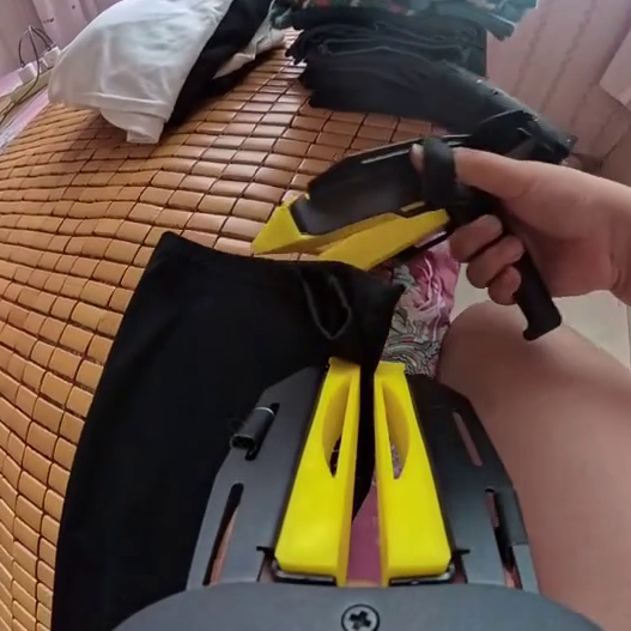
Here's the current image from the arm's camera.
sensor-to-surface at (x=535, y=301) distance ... 18.0 cm.
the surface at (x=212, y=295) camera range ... 32.0 cm.
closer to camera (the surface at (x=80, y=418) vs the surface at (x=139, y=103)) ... The surface at (x=80, y=418).
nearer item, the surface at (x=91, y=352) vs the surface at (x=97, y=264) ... The surface at (x=91, y=352).
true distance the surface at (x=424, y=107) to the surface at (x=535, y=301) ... 36.6 cm.
